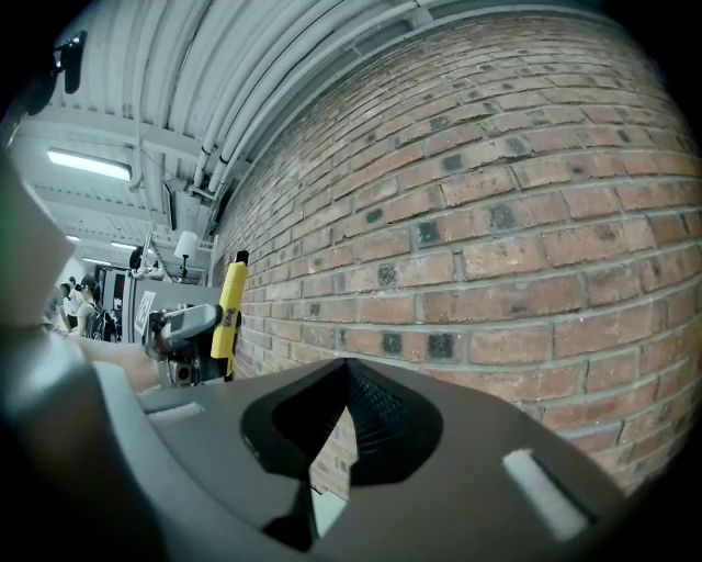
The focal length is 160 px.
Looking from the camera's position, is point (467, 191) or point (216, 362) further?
point (467, 191)

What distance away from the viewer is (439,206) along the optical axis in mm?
239

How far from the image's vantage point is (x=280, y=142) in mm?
794

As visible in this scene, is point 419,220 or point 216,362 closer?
point 216,362

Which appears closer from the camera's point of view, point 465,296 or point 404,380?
point 404,380

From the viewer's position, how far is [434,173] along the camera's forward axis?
24.5cm

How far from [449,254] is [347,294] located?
8.06 inches

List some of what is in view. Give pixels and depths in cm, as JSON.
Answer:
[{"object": "knife", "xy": [230, 307], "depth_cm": 17.5}]

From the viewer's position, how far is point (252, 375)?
620mm

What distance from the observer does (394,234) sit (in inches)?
11.28

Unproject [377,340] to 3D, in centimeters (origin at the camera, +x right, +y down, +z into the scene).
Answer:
(4.7, 11.0, 28.4)

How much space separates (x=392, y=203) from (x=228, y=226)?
1.599m

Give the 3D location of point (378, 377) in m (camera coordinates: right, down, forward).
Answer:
(0.015, 0.054, 0.083)

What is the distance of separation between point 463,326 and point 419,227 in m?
0.168

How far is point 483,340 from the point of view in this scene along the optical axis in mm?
183

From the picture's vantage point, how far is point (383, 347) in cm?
27.6

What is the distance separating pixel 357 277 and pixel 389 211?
14.2cm

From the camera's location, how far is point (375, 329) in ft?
0.949
